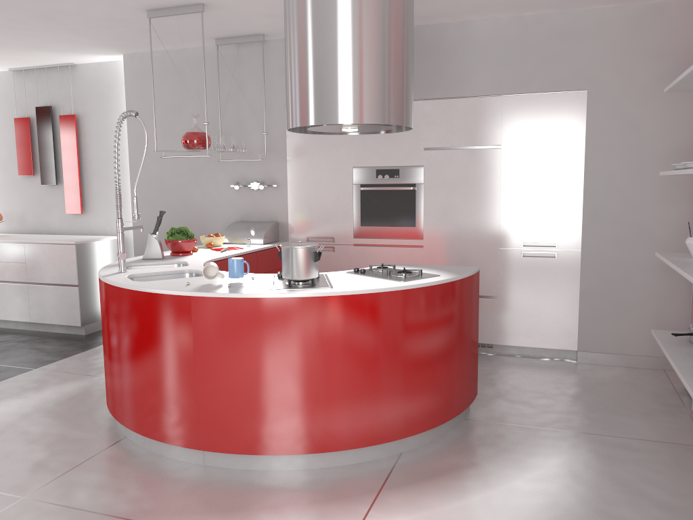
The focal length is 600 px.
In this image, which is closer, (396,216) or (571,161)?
(571,161)

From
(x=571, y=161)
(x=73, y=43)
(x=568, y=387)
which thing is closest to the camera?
(x=568, y=387)

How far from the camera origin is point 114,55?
5639 mm

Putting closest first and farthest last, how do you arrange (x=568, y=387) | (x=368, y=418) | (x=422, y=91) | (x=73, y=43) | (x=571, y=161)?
(x=368, y=418) < (x=568, y=387) < (x=571, y=161) < (x=422, y=91) < (x=73, y=43)

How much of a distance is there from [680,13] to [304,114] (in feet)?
9.74

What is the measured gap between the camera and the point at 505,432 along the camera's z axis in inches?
131

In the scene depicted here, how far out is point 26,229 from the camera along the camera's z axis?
6517mm

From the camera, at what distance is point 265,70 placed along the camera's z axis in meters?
5.15

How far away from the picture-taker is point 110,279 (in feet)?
10.6

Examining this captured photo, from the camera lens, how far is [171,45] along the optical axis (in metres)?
5.26

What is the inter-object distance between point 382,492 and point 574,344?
250 centimetres

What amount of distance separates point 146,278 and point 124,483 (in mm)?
1152

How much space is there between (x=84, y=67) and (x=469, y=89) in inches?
153

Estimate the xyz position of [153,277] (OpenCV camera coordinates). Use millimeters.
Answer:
(-1122, 104, 3484)

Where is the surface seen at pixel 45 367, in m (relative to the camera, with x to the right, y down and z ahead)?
(-2.32, 0.83, 4.63)

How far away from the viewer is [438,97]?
4.70 m

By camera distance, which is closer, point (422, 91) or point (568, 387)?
point (568, 387)

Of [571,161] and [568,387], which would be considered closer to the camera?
[568,387]

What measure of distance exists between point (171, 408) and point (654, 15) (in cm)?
404

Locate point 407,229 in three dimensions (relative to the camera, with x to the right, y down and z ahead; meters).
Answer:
(0.50, -0.25, 4.92)

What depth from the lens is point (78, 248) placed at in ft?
18.0

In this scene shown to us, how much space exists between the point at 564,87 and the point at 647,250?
1333mm

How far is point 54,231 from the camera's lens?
21.0 ft
